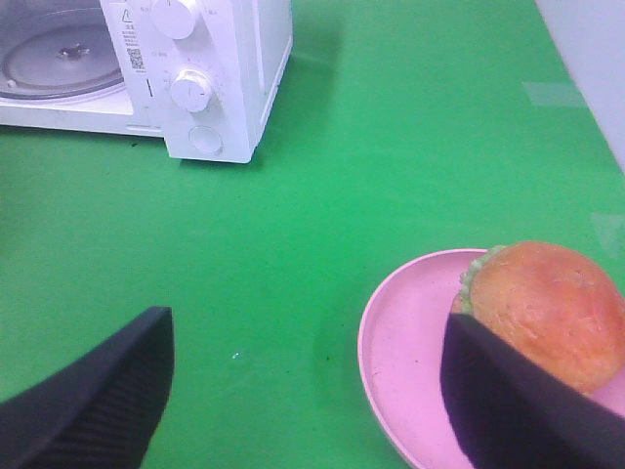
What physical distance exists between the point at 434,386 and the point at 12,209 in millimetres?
451

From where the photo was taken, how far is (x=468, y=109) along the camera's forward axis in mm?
617

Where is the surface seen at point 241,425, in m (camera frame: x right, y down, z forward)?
(-0.052, 0.153, 0.360)

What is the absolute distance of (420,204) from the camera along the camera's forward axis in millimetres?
509

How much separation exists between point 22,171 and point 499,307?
1.706 ft

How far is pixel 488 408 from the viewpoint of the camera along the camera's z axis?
3.77 inches

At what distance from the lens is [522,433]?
0.084 metres

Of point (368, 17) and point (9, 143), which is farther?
point (368, 17)

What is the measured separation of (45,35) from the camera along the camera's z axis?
66.9cm

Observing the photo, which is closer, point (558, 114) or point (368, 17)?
point (558, 114)

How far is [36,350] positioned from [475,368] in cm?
40.6

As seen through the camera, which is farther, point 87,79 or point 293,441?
point 87,79

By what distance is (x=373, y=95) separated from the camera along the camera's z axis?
64.3 cm

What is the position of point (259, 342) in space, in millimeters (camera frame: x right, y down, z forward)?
(-45, 104, 405)

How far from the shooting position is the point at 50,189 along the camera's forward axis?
53.5 cm

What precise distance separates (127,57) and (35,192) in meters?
0.192

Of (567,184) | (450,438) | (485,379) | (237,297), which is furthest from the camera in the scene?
(567,184)

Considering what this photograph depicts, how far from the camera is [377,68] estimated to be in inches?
27.00

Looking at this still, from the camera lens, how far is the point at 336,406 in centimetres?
36.8

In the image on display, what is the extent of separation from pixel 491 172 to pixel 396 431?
12.22 inches

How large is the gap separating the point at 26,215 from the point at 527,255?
47.5 centimetres

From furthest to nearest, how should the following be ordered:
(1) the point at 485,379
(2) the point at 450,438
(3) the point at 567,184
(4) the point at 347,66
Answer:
(4) the point at 347,66 > (3) the point at 567,184 > (2) the point at 450,438 > (1) the point at 485,379

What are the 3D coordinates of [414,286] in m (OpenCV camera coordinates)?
(0.088, 0.061, 0.427)
